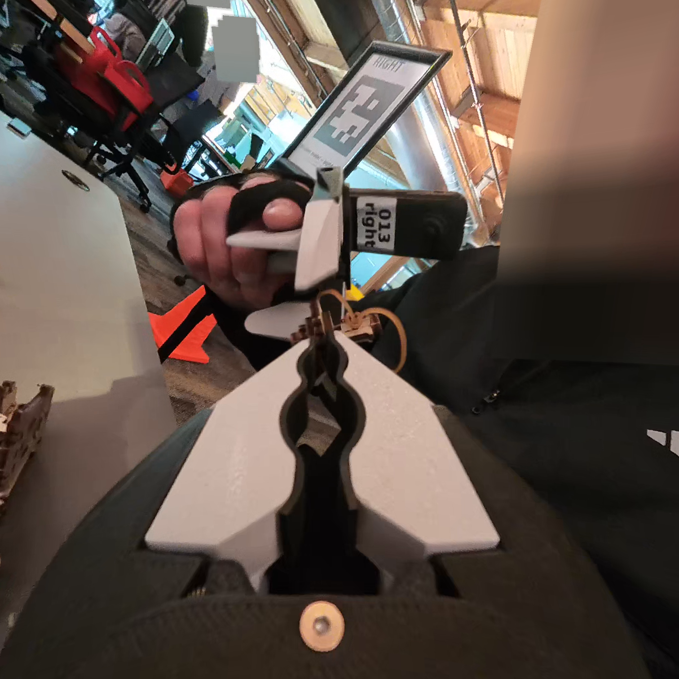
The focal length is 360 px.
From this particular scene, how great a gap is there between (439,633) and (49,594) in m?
0.059

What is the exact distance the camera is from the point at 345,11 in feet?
12.653

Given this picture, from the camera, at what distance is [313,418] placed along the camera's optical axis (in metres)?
2.548

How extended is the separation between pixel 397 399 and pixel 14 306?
0.277 metres

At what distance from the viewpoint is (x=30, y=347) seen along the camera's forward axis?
0.222 meters

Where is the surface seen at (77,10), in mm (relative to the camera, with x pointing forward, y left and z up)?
(1275, 872, 1066)

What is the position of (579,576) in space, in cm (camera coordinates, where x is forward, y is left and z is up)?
(5.7, -3.9, -3.9)

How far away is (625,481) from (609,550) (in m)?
0.043

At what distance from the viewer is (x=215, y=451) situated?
0.256 ft

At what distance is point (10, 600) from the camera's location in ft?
0.400

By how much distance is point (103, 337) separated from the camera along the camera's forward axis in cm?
28.6

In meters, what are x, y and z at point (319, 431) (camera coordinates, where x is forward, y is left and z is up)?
(2.344, 0.143, -0.634)

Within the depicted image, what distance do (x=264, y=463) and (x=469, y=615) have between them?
46mm

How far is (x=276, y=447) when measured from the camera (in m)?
0.080

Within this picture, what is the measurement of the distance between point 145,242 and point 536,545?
295.2 centimetres

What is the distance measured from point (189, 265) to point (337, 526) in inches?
8.70

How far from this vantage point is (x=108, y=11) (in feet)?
7.403

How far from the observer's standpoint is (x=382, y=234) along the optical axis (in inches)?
11.15
